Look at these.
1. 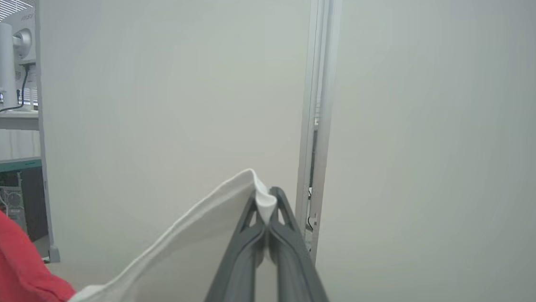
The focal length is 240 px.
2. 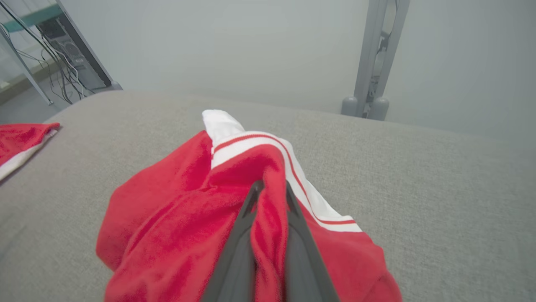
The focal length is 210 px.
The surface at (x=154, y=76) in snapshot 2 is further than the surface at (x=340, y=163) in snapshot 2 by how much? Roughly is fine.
Behind the surface at (x=340, y=163) in snapshot 2, at a greater camera distance, sits the surface at (x=154, y=76) in snapshot 2, by 532 millimeters.
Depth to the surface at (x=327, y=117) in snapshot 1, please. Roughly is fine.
From the look of it, the surface at (x=327, y=117) in snapshot 1 is 660 millimeters from the camera.
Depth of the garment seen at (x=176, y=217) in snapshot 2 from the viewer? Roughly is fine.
The range from the camera to the garment seen at (x=176, y=217) in snapshot 2 is 92 millimeters.
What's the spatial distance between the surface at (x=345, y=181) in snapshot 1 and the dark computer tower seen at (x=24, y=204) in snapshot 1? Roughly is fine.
Between the surface at (x=345, y=181) in snapshot 1 and the dark computer tower seen at (x=24, y=204) in snapshot 1, the distance is 1850 millimeters.
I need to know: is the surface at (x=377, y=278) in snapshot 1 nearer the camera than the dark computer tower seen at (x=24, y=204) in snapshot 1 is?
yes
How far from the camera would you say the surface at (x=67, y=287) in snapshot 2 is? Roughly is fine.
The surface at (x=67, y=287) in snapshot 2 sits 182 millimeters from the camera.
